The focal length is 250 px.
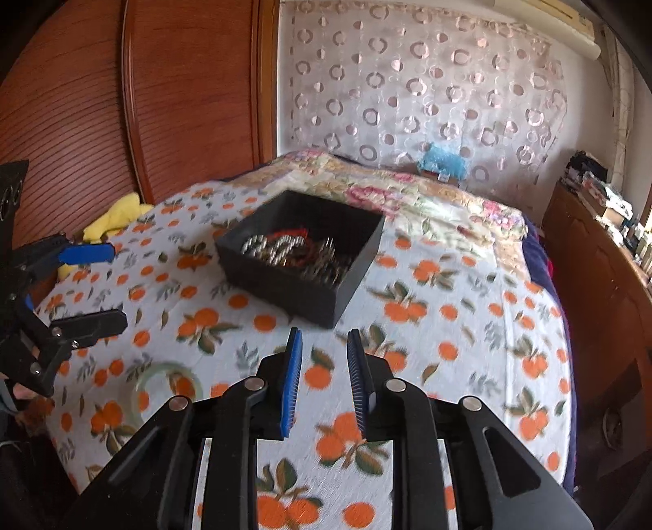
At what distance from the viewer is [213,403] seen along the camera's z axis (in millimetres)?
70

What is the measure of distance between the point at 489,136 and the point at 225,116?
1.772 meters

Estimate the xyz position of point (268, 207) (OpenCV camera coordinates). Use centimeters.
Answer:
(-6.4, -7.7, 27.4)

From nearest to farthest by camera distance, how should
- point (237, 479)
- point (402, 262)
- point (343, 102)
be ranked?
1. point (237, 479)
2. point (402, 262)
3. point (343, 102)

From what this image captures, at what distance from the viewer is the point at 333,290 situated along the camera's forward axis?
18.0 cm

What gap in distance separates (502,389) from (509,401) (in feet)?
0.051

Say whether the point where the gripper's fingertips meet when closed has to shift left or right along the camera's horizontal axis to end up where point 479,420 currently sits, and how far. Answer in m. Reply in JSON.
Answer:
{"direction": "right", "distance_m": 0.044}

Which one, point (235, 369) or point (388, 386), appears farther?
point (235, 369)

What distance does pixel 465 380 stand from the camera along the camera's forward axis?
0.588ft

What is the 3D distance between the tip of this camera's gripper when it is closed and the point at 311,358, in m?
0.077

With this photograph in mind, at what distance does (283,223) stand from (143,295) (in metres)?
0.194

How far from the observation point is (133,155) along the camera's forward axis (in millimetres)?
625

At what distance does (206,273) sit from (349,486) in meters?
0.253

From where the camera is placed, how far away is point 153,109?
605 millimetres

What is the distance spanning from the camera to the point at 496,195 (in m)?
1.563

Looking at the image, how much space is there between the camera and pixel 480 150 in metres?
1.464

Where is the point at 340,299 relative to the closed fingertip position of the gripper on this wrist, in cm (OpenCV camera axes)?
(1.1, -1.7, 6.9)

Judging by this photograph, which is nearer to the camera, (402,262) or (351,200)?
(402,262)

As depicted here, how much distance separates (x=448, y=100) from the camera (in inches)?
53.30

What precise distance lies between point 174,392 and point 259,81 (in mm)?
1408

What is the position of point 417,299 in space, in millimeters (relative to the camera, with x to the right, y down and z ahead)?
(96, 25, 247)

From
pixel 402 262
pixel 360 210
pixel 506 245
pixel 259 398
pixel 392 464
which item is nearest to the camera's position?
pixel 259 398

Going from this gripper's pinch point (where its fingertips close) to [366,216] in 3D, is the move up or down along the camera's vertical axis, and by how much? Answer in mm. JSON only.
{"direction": "up", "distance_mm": 100}

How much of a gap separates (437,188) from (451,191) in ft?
0.260

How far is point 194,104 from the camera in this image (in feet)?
2.521

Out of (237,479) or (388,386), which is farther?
(388,386)

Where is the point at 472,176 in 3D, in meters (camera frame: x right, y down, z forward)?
(1.154, -0.766, 1.605)
